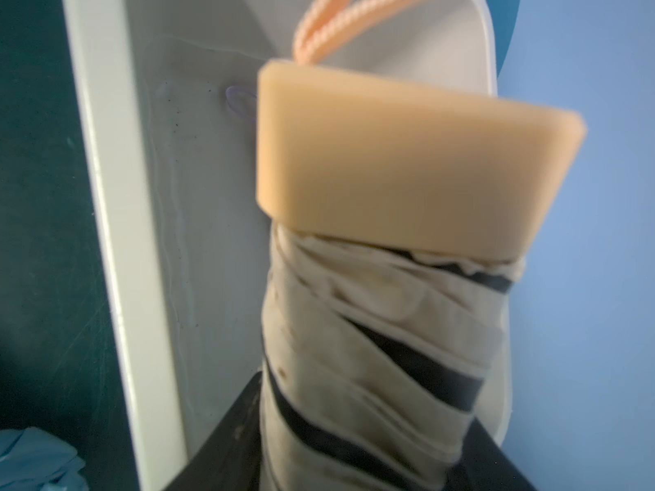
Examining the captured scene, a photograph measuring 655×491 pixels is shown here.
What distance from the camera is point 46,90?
167 mm

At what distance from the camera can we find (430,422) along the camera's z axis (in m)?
0.056

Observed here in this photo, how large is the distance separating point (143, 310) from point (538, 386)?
1.205 feet

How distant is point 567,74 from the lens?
0.800 ft

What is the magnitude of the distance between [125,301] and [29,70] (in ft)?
0.626

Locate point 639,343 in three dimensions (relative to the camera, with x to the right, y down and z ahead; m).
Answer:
(0.261, 0.076, 0.225)

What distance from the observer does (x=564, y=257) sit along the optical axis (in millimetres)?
260

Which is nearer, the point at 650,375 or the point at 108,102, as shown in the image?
the point at 108,102

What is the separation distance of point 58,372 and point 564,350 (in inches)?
16.06

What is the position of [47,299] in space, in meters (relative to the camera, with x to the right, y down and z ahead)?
(-0.167, 0.030, 0.171)

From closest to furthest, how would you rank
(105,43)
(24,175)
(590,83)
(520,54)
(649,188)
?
1. (105,43)
2. (24,175)
3. (649,188)
4. (590,83)
5. (520,54)

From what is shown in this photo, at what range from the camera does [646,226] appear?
0.215 metres

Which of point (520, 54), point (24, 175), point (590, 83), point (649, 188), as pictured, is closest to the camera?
point (24, 175)

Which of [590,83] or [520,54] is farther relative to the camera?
[520,54]

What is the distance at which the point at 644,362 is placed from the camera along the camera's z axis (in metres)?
0.224

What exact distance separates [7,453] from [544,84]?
45.3cm

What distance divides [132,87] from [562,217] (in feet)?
1.102

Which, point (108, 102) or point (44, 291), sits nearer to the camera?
point (108, 102)

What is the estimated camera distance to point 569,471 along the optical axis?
273mm

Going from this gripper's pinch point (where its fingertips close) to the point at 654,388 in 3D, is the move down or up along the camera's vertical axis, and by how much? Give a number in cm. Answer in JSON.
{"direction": "down", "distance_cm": 6.3}

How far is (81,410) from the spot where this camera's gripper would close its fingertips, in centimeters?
18.7

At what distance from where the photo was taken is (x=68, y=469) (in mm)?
153

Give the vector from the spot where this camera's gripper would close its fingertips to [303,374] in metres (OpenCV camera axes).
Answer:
(-0.008, -0.023, -0.041)

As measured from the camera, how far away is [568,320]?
0.861 ft

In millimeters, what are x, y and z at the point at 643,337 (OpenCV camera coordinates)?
(263, 72, 223)

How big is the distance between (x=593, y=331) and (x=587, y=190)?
0.121 m

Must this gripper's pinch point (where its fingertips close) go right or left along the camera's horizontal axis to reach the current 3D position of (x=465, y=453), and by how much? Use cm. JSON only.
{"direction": "right", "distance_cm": 2.4}
